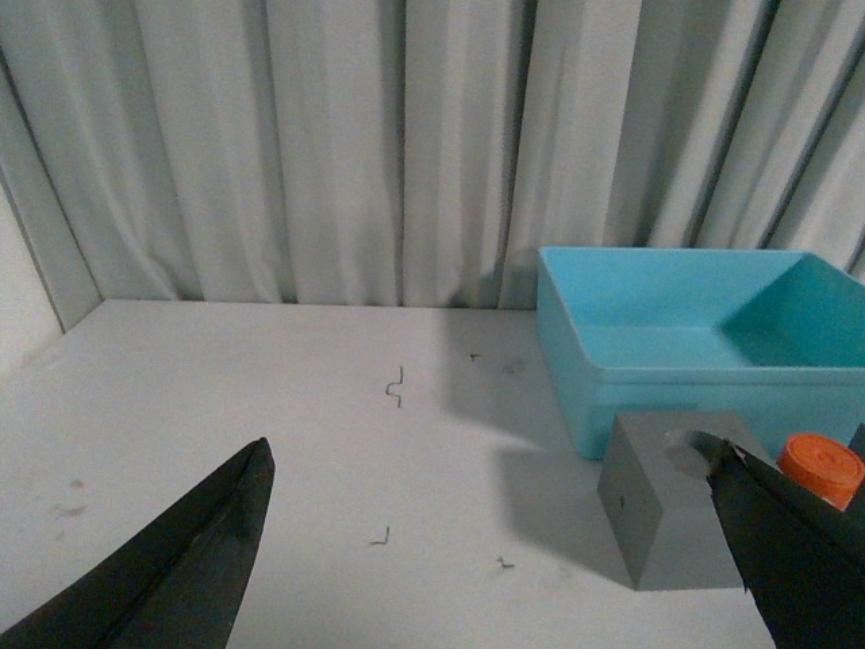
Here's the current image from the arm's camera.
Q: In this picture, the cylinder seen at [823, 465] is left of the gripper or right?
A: Right
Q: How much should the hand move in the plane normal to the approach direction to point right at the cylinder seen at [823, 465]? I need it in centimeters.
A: Right: 25.0 cm / down: 18.3 cm
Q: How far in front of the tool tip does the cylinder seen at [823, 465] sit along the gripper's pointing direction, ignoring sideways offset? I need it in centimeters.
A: 18.3 cm
